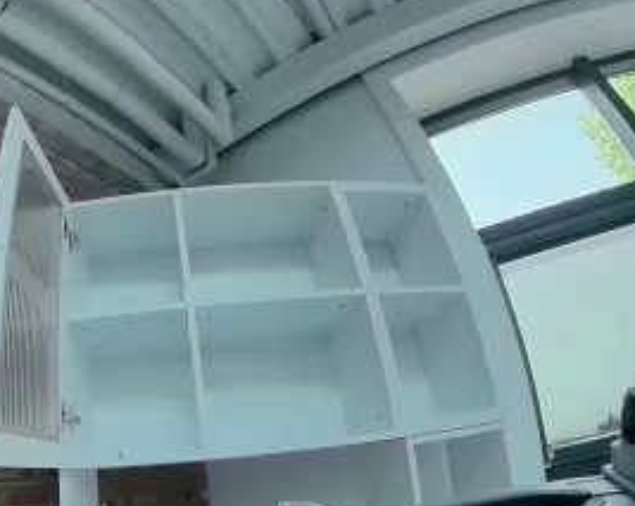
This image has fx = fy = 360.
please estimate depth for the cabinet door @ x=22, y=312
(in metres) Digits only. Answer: 0.439
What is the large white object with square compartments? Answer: It is a wall cabinet with shelves.
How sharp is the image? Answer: Slightly soft and blurry
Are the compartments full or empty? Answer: The visible compartments look empty.
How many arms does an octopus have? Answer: Eight
